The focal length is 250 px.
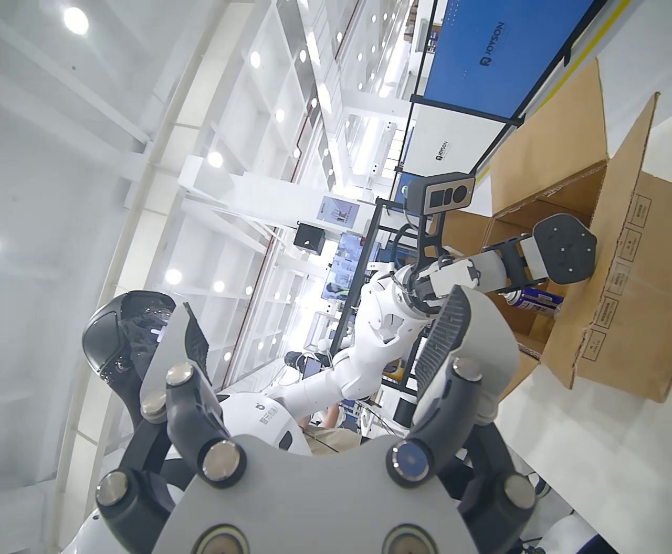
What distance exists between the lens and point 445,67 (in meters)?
2.23

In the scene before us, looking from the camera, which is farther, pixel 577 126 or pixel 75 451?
pixel 75 451

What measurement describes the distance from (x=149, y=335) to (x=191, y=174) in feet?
10.77

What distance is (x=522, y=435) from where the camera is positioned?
48.7 centimetres

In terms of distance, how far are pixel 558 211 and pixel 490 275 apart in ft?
1.00

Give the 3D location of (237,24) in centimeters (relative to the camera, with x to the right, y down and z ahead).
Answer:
(-121.2, -349.1, 308.3)

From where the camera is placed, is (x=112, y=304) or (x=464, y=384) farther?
(x=112, y=304)

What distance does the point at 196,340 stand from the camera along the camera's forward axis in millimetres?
101

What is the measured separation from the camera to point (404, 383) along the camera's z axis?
1.10 meters

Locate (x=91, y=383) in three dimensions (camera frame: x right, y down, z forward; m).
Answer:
(-2.939, 1.215, 3.076)

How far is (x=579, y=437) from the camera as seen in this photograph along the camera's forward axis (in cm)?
36.1

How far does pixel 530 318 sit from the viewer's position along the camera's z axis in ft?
1.75

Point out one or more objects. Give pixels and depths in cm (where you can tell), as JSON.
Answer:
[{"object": "blue can", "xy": [534, 300], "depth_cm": 45.0}, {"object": "box", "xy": [626, 253]}]

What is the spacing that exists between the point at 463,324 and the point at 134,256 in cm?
384.6

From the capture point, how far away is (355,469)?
0.06 meters

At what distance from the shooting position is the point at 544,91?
2.08 meters

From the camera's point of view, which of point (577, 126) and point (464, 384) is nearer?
point (464, 384)

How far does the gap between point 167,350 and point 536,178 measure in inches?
20.10
